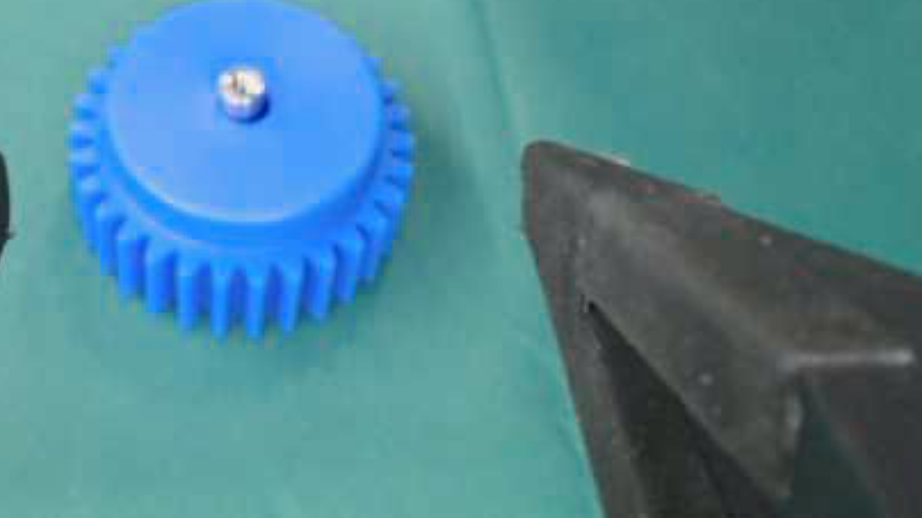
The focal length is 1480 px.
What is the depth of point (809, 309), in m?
0.096
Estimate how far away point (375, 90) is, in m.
0.395
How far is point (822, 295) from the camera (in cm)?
9.8
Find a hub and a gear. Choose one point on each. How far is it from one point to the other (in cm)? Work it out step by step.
Hub: at (243, 92), depth ≈ 38.6 cm
Gear: at (240, 165), depth ≈ 37.8 cm
Difference across the image ≈ 1.9 cm
Depth difference = 38.6 − 37.8 = 0.8 cm
Straight-line distance = √(difference across the image² + depth difference²) = √(1.9² + 0.8²) = 2.1 cm
